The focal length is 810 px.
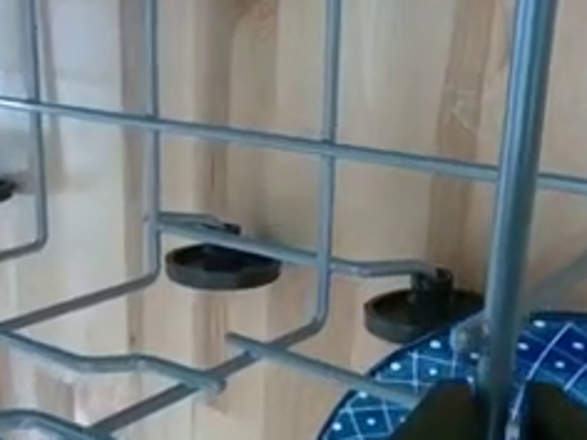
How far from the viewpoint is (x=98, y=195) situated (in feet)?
1.30

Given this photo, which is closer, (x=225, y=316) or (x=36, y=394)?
(x=225, y=316)

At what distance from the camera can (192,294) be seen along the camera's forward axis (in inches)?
14.46

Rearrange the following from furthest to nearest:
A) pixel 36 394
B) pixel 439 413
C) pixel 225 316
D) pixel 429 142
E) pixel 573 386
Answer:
pixel 36 394 > pixel 225 316 > pixel 429 142 > pixel 573 386 > pixel 439 413

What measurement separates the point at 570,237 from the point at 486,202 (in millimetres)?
31

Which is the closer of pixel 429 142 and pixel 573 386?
pixel 573 386

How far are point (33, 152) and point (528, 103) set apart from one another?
1.183 feet

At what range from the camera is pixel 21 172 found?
0.43 m

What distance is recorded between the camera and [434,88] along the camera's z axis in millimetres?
274

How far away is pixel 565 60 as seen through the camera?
0.24m

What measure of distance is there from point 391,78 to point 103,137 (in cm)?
15.9

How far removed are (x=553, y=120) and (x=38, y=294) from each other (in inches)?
11.76

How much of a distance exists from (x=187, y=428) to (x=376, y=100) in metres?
0.19

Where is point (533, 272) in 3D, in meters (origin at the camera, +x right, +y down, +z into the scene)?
(0.080, 0.017, 0.260)

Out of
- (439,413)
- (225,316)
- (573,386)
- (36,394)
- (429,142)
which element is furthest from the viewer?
(36,394)

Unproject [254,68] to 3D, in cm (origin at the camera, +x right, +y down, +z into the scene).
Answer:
(-1.4, -5.8, 32.2)

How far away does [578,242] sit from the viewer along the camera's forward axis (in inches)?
9.83

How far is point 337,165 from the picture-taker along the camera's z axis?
30.5cm

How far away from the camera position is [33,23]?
39.1 centimetres

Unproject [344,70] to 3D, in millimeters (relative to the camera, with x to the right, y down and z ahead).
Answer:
(19, -53, 296)

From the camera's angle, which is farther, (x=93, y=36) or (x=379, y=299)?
(x=93, y=36)

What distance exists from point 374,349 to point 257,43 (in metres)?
0.13

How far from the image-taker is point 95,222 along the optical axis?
40.1 centimetres
